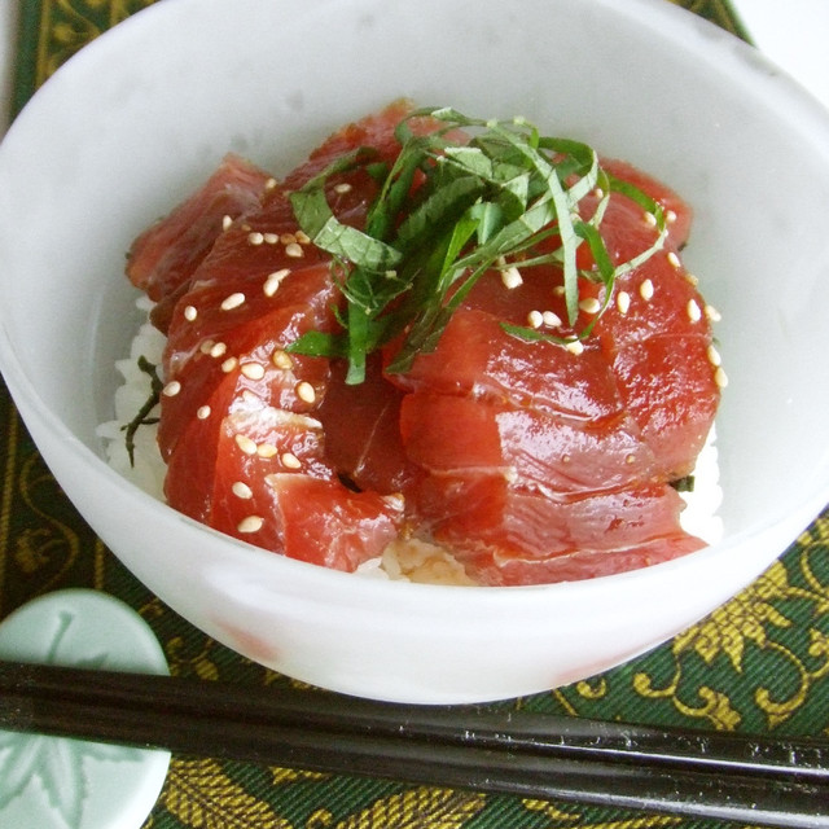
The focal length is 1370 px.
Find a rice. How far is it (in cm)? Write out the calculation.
Position in the image: (398, 551)
Edges: (102, 426), (714, 540)
Apparent size = √((714 - 102)² + (540 - 426)²) = 623 px
True size ≈ 10.4 cm
Distance = focal length · true size / apparent size = 1370 · 10.4 / 623 = 22.9 cm
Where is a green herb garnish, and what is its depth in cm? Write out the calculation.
Position in the image: (459, 229)
Edges: (290, 346), (609, 175)
Apparent size = √((609 - 290)² + (346 - 175)²) = 362 px
True size ≈ 5.4 cm
Distance = focal length · true size / apparent size = 1370 · 5.4 / 362 = 20.4 cm
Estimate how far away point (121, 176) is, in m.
0.24
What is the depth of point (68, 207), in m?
0.23
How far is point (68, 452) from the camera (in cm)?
18.3
